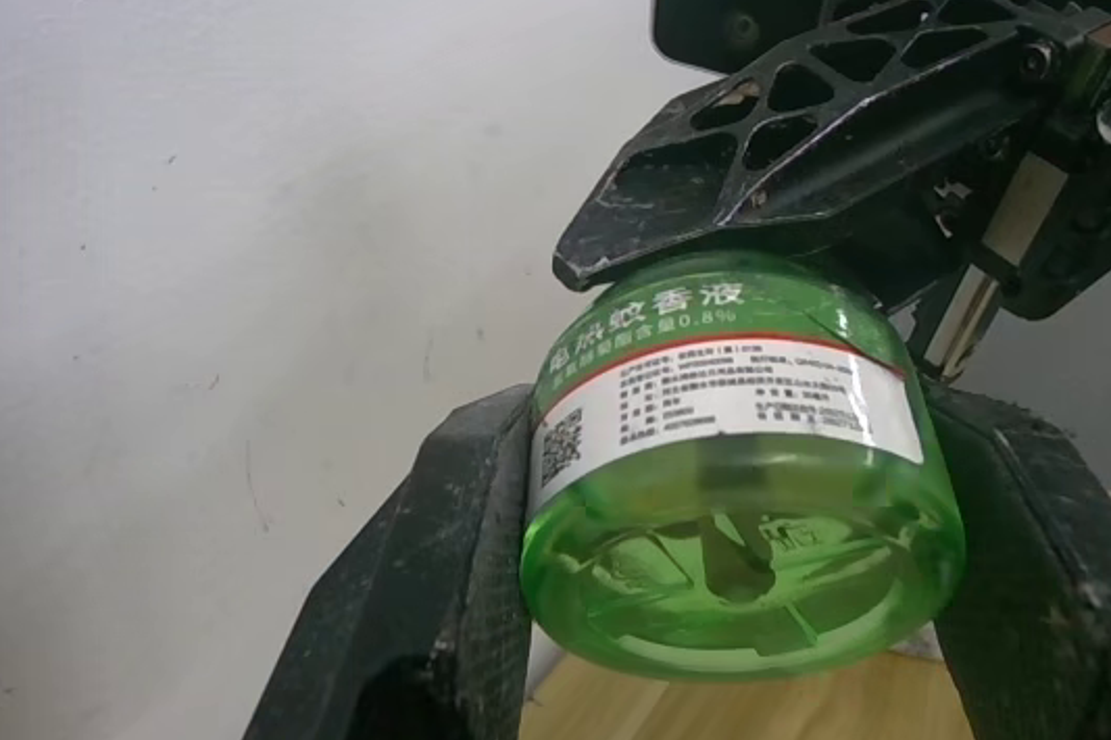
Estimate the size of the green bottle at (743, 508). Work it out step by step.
Actual span ≈ 4.4 cm
Opposite edges: (743, 253), (743, 678)
Span in the image = 678 − 253 = 425 px
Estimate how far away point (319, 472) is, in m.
0.270
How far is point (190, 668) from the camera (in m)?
0.239
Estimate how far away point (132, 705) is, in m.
0.225
